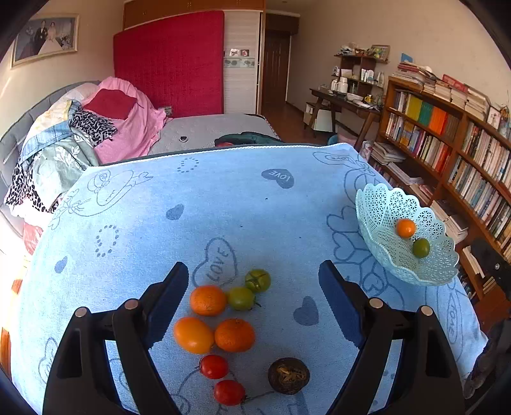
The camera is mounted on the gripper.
Suppose the photo fades out column by column, beginning on the right. Is the mint lattice basket at x=380, y=206 gone before the middle of the picture?
A: yes B: no
Answer: A: yes
Suppose the right side of the image were blacked out. Would the part of the mint lattice basket at x=380, y=206 be hidden?
A: no B: yes
Answer: B: yes
